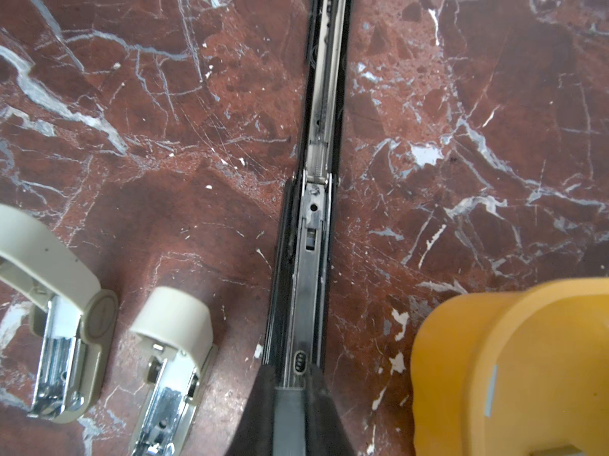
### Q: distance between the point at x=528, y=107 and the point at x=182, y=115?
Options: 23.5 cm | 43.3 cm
23.5 cm

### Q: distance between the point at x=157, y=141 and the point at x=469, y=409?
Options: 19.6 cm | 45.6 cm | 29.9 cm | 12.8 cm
19.6 cm

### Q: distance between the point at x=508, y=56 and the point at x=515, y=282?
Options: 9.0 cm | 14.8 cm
14.8 cm

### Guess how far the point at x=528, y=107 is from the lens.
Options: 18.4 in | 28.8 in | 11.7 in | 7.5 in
7.5 in

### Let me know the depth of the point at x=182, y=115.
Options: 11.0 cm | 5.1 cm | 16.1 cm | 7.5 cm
16.1 cm

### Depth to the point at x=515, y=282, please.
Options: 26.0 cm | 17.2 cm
17.2 cm

